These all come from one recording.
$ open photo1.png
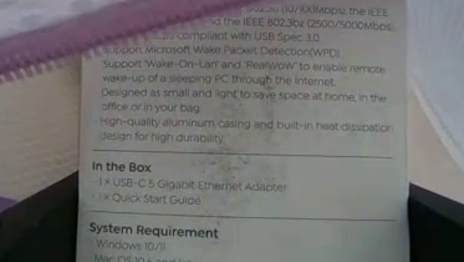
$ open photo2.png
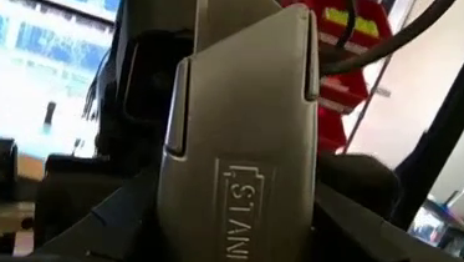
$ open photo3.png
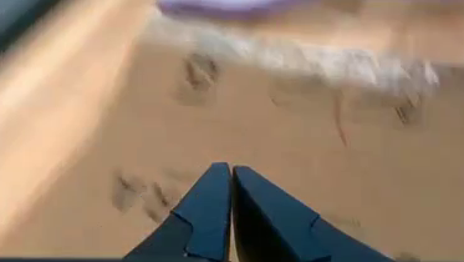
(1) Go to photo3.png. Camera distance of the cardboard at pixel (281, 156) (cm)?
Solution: 28.7
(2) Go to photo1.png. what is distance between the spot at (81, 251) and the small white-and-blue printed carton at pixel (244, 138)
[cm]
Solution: 4.4
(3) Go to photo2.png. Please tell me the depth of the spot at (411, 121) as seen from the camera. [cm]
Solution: 267.2
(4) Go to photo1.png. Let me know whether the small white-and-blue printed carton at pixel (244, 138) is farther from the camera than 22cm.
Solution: nope
